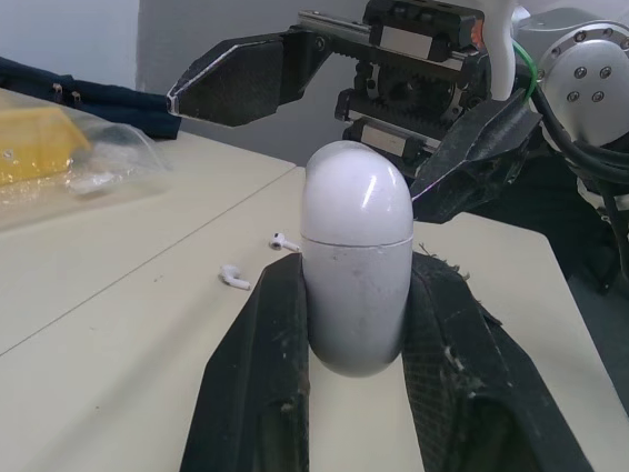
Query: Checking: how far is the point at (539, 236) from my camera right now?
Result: ~0.629 m
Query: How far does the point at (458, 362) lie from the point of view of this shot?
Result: ~0.062 m
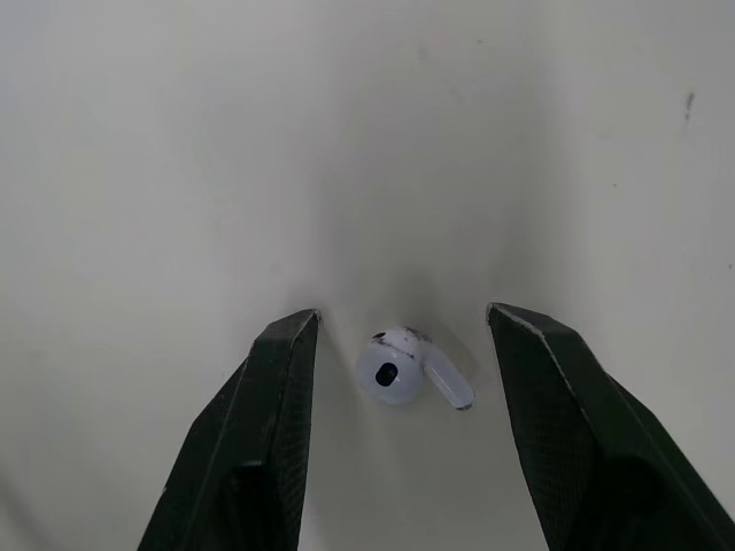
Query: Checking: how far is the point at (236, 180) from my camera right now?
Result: ~0.096 m
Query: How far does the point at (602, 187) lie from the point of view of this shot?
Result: ~0.100 m
